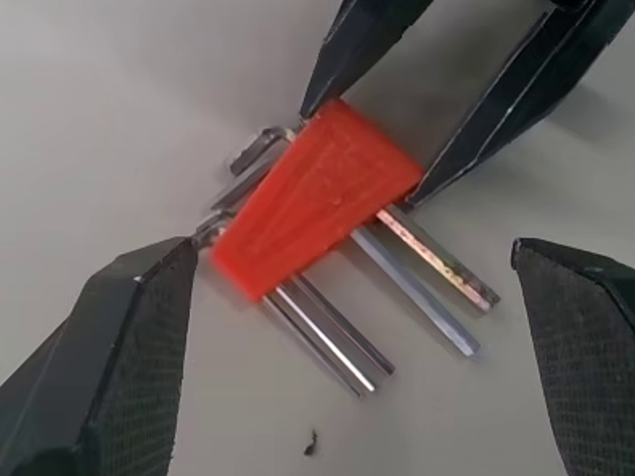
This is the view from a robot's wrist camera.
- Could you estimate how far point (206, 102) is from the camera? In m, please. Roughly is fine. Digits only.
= 0.16
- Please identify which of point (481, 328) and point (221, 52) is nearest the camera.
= point (481, 328)
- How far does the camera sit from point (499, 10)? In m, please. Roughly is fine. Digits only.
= 0.17
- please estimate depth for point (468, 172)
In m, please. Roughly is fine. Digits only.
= 0.15
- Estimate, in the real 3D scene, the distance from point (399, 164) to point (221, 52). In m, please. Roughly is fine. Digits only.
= 0.06
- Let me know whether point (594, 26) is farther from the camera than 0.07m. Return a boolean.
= true
